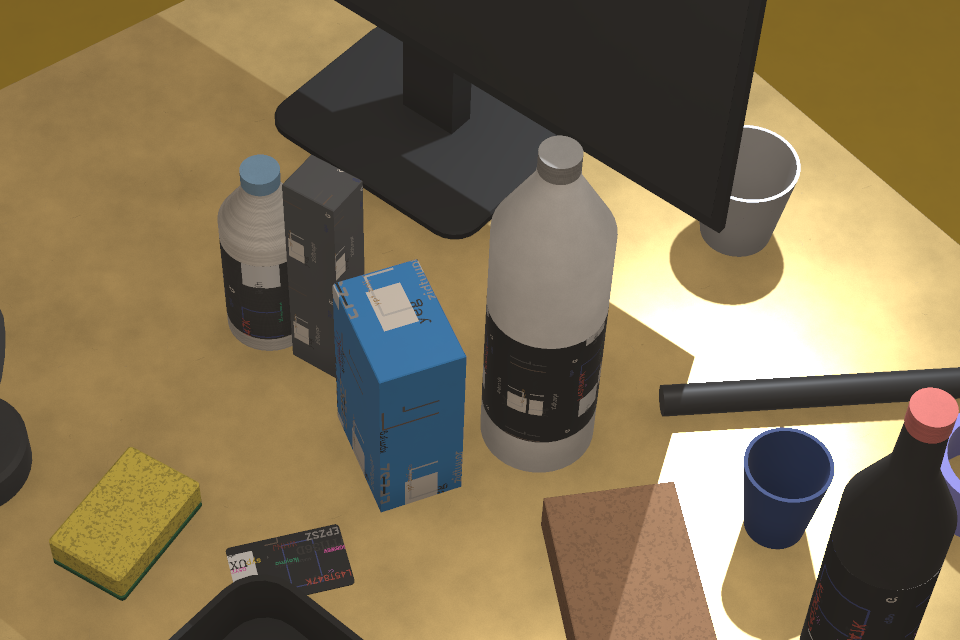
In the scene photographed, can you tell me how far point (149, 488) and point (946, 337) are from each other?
0.65 metres

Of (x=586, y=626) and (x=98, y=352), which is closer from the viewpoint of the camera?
(x=586, y=626)

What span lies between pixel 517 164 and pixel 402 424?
36.6 cm

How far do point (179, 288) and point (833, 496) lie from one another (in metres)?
0.55

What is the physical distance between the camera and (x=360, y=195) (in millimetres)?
1527

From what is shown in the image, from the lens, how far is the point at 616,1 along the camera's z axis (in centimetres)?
154.5

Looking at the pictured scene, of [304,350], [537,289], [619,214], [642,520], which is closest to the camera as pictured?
[537,289]

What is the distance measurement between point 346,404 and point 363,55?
409mm

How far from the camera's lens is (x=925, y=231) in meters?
1.77

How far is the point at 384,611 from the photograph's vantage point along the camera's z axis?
1.53 m

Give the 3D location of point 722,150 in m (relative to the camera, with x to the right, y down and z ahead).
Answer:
(0.181, -0.126, 1.571)

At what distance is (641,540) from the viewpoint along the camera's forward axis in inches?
60.23

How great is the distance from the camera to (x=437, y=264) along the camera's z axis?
1735 mm

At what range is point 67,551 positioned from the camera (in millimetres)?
1520

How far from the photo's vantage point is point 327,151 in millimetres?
1796

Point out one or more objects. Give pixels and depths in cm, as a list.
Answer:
- bottle (889, 534): 134.4 cm

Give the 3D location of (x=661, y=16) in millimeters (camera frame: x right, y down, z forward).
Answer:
(131, -219, 1522)
